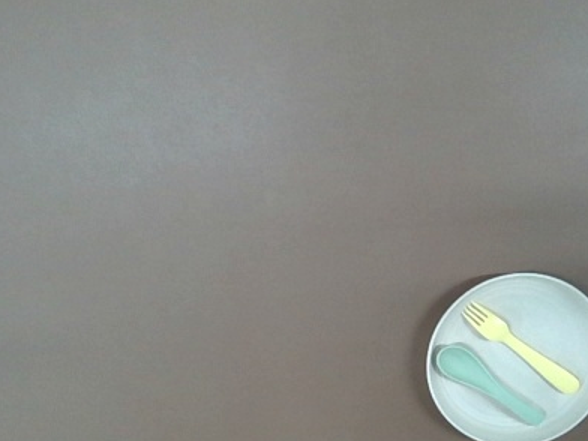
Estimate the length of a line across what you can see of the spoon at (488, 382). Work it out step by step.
Physical span ≈ 14.5 cm
Edge pixels: (437, 351), (543, 415)
Span in pixels = √((543 − 437)² + (415 − 351)²) = 124 px
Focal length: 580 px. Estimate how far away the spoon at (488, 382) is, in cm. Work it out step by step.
Distance = focal length × physical span ÷ span in pixels = 580 × 14.5 ÷ 124 = 67.8 cm
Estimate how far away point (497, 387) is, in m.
0.648
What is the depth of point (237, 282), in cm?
63.1
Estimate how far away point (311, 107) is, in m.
0.592
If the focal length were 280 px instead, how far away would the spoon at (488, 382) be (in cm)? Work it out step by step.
Distance = focal length × physical span ÷ span in pixels = 280 × 14.5 ÷ 124 = 32.7 cm
